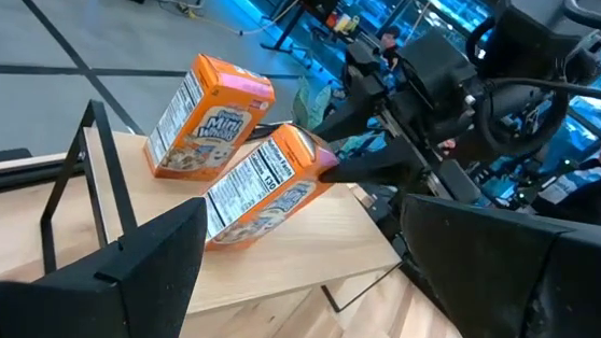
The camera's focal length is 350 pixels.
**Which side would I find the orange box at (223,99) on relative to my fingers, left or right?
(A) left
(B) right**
A

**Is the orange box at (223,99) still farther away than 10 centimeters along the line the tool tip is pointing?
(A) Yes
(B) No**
A

